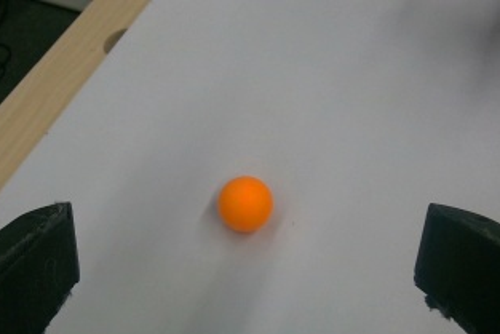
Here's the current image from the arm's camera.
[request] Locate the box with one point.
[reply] no box visible
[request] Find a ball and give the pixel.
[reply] (x=245, y=205)
